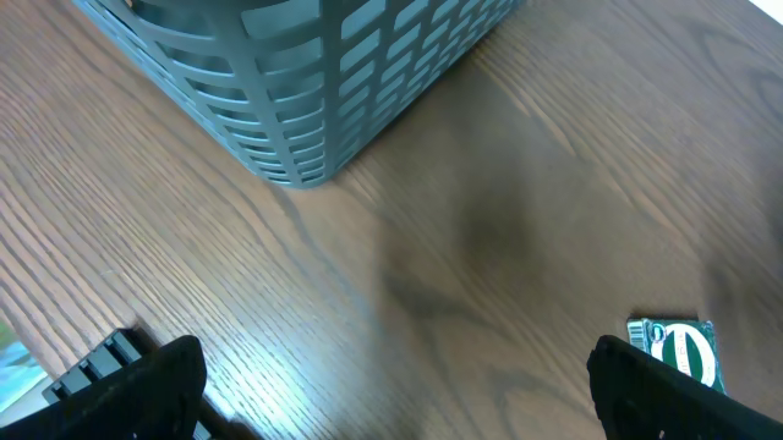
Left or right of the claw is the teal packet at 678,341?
Right, that's it.
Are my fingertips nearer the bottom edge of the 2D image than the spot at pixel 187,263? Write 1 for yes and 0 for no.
1.
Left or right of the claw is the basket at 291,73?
Left, that's it.
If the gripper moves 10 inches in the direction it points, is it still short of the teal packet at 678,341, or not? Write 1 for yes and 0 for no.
0
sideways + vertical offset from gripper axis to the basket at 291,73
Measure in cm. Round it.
Go 4 centimeters left and 6 centimeters up.
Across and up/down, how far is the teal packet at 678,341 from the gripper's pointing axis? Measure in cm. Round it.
Shift 24 centimeters right and 16 centimeters down.
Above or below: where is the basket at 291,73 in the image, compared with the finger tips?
The basket at 291,73 appears above the finger tips in the image.
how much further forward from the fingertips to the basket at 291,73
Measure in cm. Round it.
Roughly 10 centimeters ahead of the tips.
